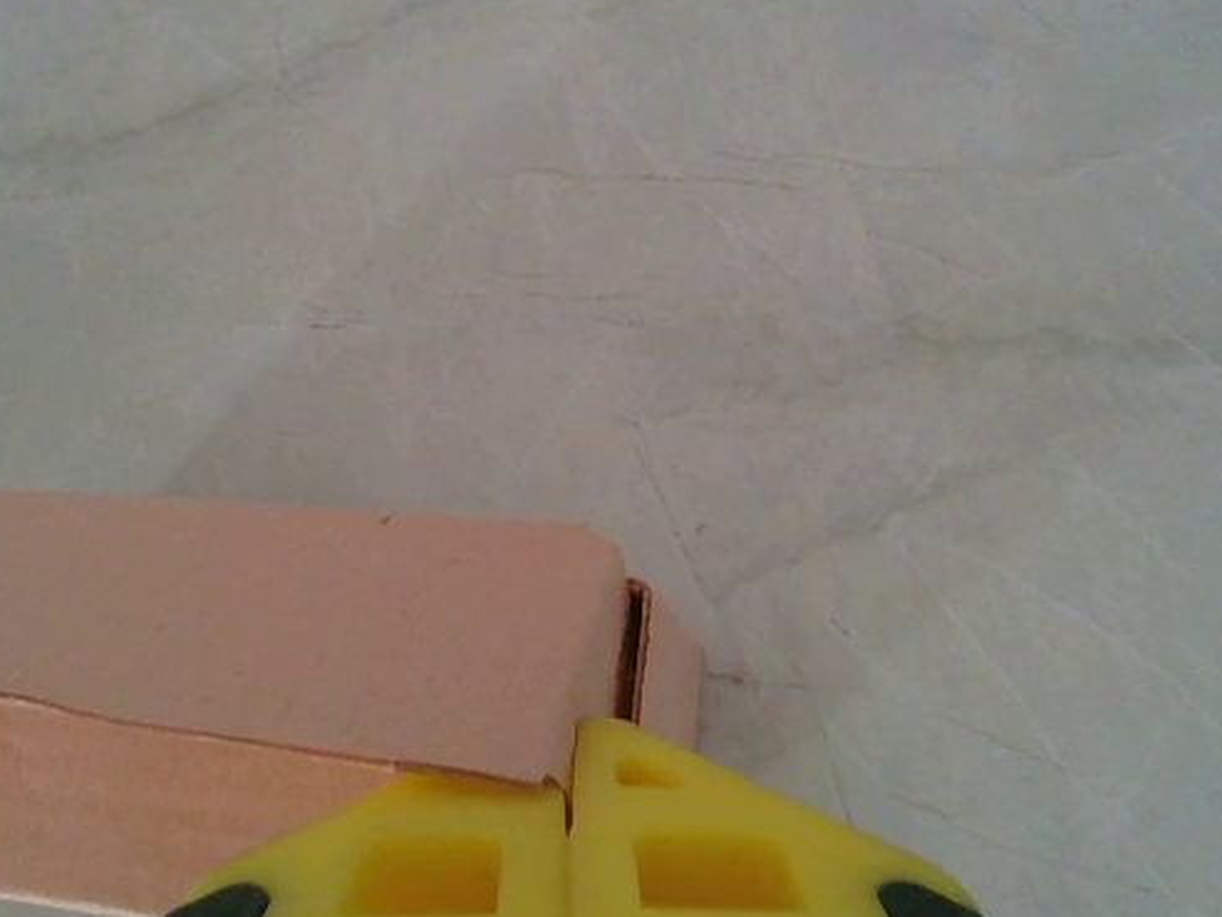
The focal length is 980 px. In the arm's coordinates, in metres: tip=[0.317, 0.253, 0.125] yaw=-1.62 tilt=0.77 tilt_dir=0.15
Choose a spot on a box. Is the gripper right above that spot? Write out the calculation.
Box: at (45, 695)
Where the gripper would land: (669, 741)
Gap right in the picture ~ -0.048 m
Gap up in the picture ~ 0.008 m
Picture right, in the arm's axes = (cos(yaw), sin(yaw)) = (cos(-1.62), sin(-1.62)) = (-0.049, -0.999)
Picture up, in the arm's axes = (-sin(yaw), cos(yaw)) = (0.999, -0.049)
Move = gap right * picture right + gap up * picture up = -0.048 * (-0.049, -0.999) + 0.008 * (0.999, -0.049) = (0.010, 0.048) m
Target = tip + move = (0.317, 0.253) + (0.010, 0.048) = (0.327, 0.301) m
Length of the move = sqrt(0.010**2 + 0.048**2) = 0.049 m
Lined up (within 0.02 m)? 0.049 >= 0.02, so no
